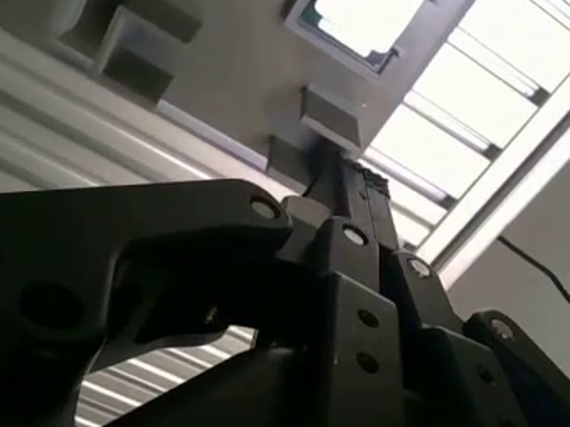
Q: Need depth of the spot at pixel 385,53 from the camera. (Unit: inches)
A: 11.7 inches
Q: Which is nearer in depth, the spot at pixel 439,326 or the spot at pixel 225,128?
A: The spot at pixel 439,326
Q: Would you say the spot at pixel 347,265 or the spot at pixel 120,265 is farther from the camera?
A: The spot at pixel 347,265
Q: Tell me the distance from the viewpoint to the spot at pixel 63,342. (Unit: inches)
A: 2.7 inches
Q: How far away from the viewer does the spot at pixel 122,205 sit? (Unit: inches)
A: 3.6 inches
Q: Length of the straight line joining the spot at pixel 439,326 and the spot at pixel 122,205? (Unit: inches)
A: 2.3 inches
